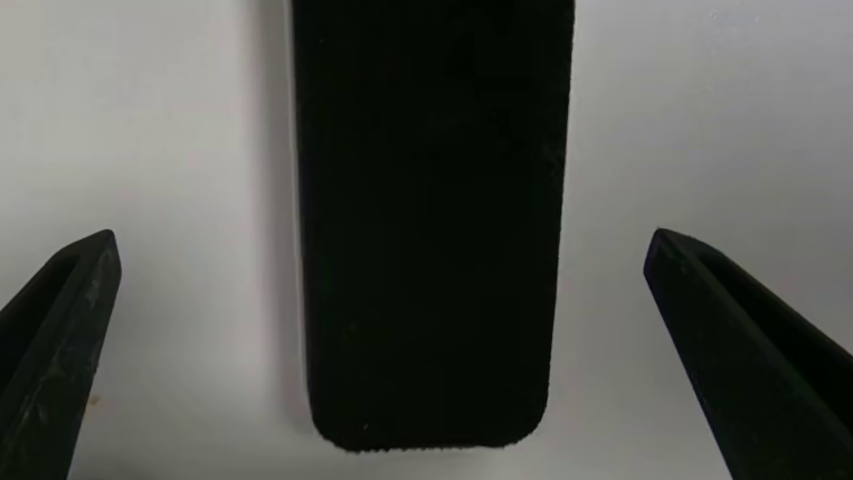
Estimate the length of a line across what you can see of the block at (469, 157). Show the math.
True size ≈ 5.5 cm
Edge pixels: (296, 157), (565, 157)
Apparent size = 565 − 296 = 269 px
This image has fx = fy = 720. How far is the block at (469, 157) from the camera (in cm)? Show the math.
Depth = focal length × true size ÷ apparent size = 720 × 5.5 ÷ 269 = 14.7 cm
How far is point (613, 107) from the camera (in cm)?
17.8
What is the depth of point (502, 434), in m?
0.169
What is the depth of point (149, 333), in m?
0.200
